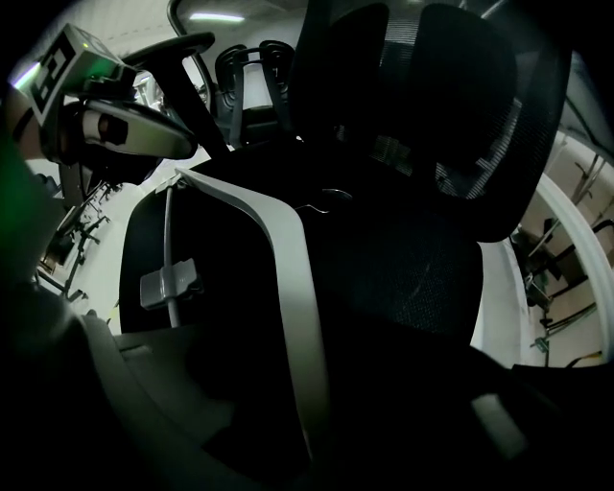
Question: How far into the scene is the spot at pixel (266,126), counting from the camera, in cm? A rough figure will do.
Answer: 43 centimetres.

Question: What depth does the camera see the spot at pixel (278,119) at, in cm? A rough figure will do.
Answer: 42 centimetres.

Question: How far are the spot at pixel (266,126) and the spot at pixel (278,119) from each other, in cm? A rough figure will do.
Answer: 5 centimetres.

